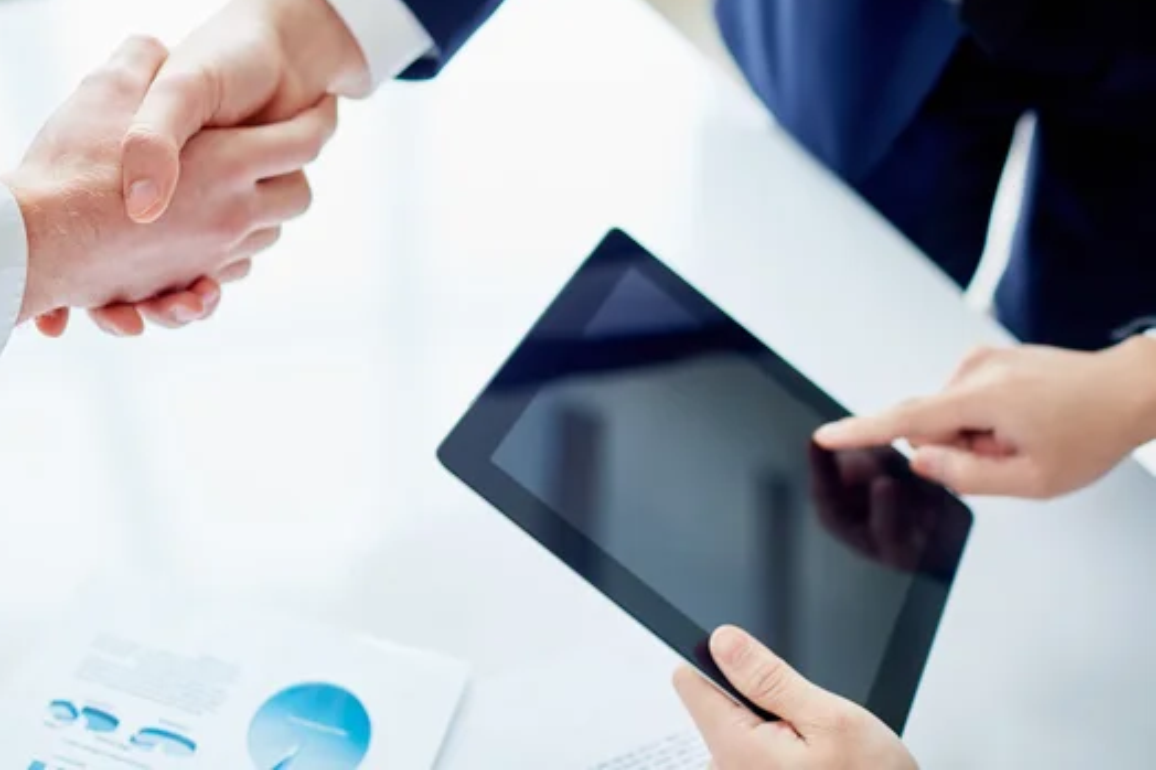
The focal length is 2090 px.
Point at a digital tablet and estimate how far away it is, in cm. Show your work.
Pixel: (709, 486)
Endpoints: (519, 349), (929, 645)
Apparent span = √((929 − 519)² + (645 − 349)²) = 506 px
Real span ≈ 22.0 cm
Depth = focal length × real span / apparent span = 2090 × 22.0 / 506 = 90.9 cm
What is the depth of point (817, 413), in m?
0.95
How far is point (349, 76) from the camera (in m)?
1.05
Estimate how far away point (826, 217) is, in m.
1.10
